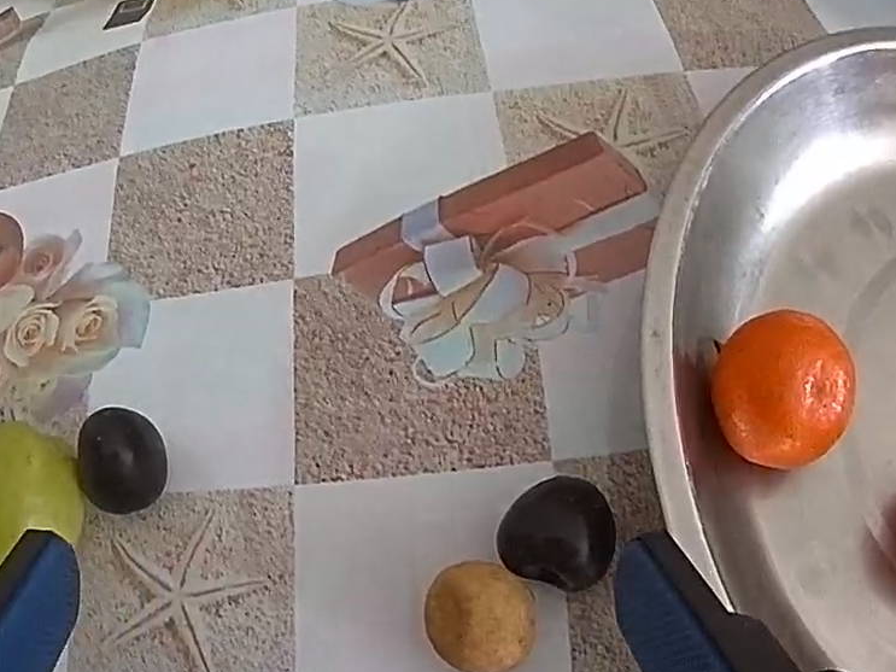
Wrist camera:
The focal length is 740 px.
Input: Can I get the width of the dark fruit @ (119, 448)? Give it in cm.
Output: Around 2.4 cm.
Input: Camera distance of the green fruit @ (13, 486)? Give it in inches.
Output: Around 6.7 in.
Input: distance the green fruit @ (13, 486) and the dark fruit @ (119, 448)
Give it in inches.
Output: Around 1.2 in.
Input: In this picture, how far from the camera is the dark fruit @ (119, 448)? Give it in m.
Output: Around 0.180 m.
